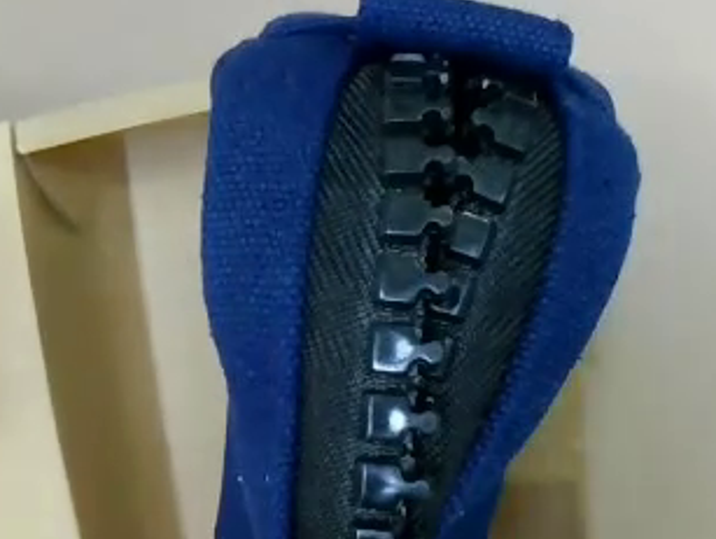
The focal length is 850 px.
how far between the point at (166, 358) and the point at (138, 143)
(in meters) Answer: 0.096 metres
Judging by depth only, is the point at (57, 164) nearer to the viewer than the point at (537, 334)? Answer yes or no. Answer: No
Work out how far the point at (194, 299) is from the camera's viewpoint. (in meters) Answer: 0.362 metres
